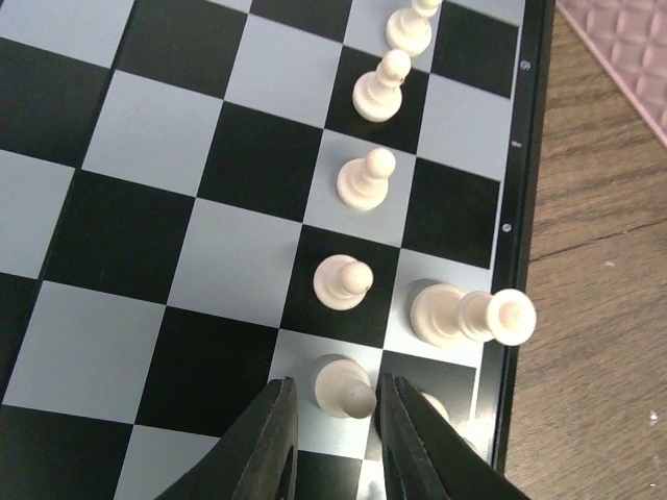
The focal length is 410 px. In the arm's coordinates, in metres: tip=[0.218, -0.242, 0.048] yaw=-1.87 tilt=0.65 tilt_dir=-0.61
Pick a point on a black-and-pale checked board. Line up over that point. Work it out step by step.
Black-and-pale checked board: at (179, 134)
Going straight down, the gripper lands at: (332, 395)
Error right in the picture ≈ -0.042 m
Error up in the picture ≈ 0.073 m
Picture right, in the arm's axes = (cos(yaw), sin(yaw)) = (cos(-1.87), sin(-1.87)) = (-0.295, -0.956)
Picture up, in the arm's axes = (-sin(yaw), cos(yaw)) = (0.956, -0.295)
Move = error right × picture right + error up × picture up = -0.042 × (-0.295, -0.956) + 0.073 × (0.956, -0.295) = (0.082, 0.019) m
Goal = tip + move = (0.218, -0.242) + (0.082, 0.019) = (0.300, -0.223) m
Length of the move = √(0.082² + 0.019²) = 0.084 m
Lined up already (within 0.02 m)? 0.084 ≥ 0.02, so no
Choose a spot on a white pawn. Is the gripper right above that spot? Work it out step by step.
White pawn: at (376, 94)
Going straight down, the gripper lands at: (332, 395)
Error right in the picture ≈ 0.015 m
Error up in the picture ≈ 0.087 m
Picture right, in the arm's axes = (cos(yaw), sin(yaw)) = (cos(-1.87), sin(-1.87)) = (-0.295, -0.956)
Picture up, in the arm's axes = (-sin(yaw), cos(yaw)) = (0.956, -0.295)
Move = error right × picture right + error up × picture up = 0.015 × (-0.295, -0.956) + 0.087 × (0.956, -0.295) = (0.079, -0.040) m
Goal = tip + move = (0.218, -0.242) + (0.079, -0.040) = (0.297, -0.282) m
Length of the move = √(0.079² + (-0.040)²) = 0.089 m
Lined up (within 0.02 m)? 0.089 ≥ 0.02, so no
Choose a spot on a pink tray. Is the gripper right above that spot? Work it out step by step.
Pink tray: at (623, 31)
Going straight down, the gripper lands at: (332, 395)
Error right in the picture ≈ 0.124 m
Error up in the picture ≈ 0.134 m
Picture right, in the arm's axes = (cos(yaw), sin(yaw)) = (cos(-1.87), sin(-1.87)) = (-0.295, -0.956)
Picture up, in the arm's axes = (-sin(yaw), cos(yaw)) = (0.956, -0.295)
Move = error right × picture right + error up × picture up = 0.124 × (-0.295, -0.956) + 0.134 × (0.956, -0.295) = (0.092, -0.158) m
Goal = tip + move = (0.218, -0.242) + (0.092, -0.158) = (0.310, -0.400) m
Length of the move = √(0.092² + (-0.158)²) = 0.183 m
Lined up (within 0.02 m)? 0.183 ≥ 0.02, so no
